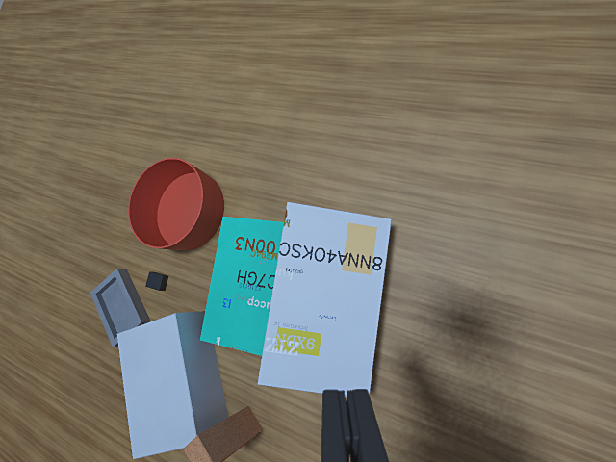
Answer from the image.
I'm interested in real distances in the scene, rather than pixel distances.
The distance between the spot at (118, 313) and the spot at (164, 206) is 14.9 centimetres.
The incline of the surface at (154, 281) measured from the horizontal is 0 degrees.
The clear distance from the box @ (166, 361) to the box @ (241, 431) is 1.0 centimetres.
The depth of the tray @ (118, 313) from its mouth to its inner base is 0.8 centimetres.
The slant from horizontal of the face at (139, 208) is 87 degrees.
